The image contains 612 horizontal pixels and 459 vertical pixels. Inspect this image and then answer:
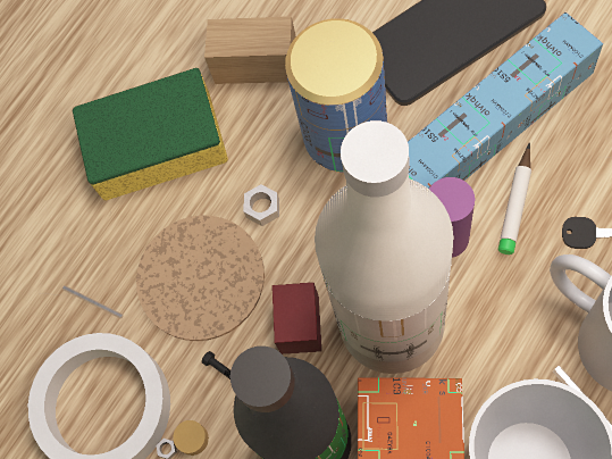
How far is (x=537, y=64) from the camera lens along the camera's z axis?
0.72 meters

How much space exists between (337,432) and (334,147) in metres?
0.22

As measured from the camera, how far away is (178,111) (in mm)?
747

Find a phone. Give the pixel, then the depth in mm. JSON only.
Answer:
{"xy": [455, 27], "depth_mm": 781}

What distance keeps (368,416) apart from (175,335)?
17.7cm

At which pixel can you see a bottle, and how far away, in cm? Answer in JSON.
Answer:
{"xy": [385, 253], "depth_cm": 49.8}

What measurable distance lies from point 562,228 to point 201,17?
34.3cm

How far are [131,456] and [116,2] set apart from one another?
0.39m

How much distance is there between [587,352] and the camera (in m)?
0.67

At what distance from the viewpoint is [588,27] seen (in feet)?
2.55

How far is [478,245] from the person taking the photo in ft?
2.38

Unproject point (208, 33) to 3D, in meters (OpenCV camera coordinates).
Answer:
(-0.077, -0.155, 0.764)

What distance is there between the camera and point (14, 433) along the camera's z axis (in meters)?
0.71

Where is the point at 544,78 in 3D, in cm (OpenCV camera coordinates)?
(17.2, -10.9, 71.6)

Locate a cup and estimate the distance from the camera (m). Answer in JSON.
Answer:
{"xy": [543, 451], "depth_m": 0.669}

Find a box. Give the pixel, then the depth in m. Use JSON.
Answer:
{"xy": [504, 103], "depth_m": 0.713}

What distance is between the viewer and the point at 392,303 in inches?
20.77

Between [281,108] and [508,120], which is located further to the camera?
[281,108]

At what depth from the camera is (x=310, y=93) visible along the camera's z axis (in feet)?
2.13
